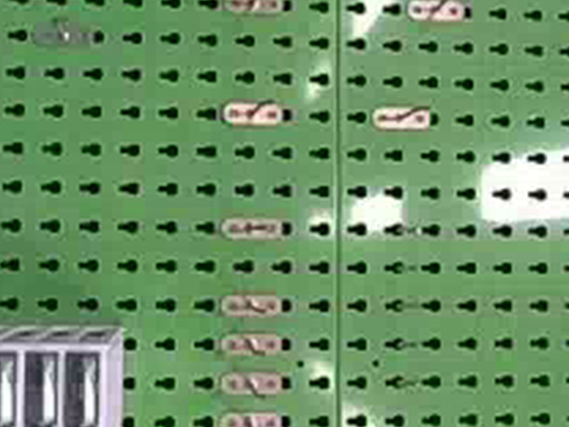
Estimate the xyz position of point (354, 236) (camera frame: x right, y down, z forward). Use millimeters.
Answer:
(86, 29, 756)

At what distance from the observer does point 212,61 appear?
30.92 inches

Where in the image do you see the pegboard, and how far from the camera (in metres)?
[518, 291], 0.789 metres

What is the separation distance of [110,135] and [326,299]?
34.9cm

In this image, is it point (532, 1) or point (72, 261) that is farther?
point (532, 1)

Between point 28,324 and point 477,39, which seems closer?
point 28,324

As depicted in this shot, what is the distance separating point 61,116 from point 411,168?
466 mm

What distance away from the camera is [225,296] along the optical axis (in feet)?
2.348

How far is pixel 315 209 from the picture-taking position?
75.6 cm

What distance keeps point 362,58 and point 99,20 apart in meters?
0.358

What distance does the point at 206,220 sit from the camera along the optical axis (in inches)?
29.75

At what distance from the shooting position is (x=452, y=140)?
826 millimetres

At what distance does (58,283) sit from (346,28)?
0.506m

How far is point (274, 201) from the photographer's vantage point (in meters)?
0.762

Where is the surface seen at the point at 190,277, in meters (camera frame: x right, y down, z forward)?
(-0.115, 0.078, 0.711)

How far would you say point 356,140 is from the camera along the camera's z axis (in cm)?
81.0

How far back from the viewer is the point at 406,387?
29.16 inches
